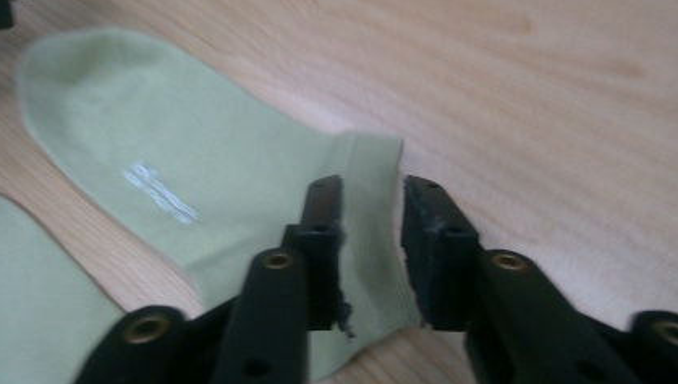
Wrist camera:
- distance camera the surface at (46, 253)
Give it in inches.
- 6 in
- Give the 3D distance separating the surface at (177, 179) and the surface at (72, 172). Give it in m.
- 0.05 m
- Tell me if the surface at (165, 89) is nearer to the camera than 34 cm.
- yep
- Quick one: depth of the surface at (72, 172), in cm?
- 15 cm
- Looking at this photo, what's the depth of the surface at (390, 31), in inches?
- 7 in
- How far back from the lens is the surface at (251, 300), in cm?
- 6 cm
